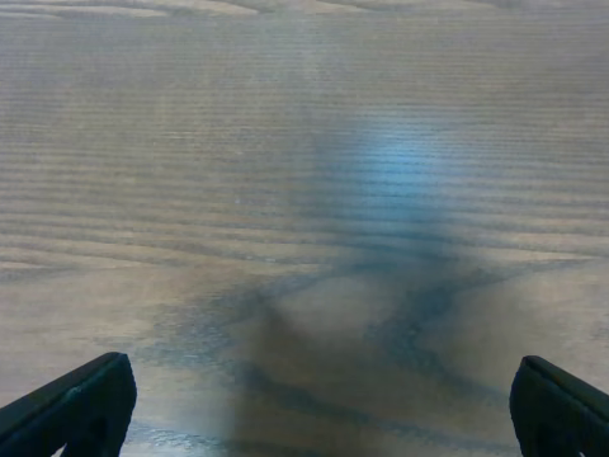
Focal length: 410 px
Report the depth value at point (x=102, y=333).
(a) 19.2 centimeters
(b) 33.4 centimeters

a

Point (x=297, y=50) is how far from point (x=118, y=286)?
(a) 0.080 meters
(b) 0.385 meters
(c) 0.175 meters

c

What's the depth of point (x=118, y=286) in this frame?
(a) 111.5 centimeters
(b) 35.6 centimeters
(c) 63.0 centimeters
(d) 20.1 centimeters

d

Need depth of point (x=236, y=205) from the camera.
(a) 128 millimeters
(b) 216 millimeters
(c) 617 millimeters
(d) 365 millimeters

b

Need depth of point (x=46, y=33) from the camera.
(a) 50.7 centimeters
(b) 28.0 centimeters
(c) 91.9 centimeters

b

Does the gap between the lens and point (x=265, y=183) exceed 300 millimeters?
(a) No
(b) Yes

a

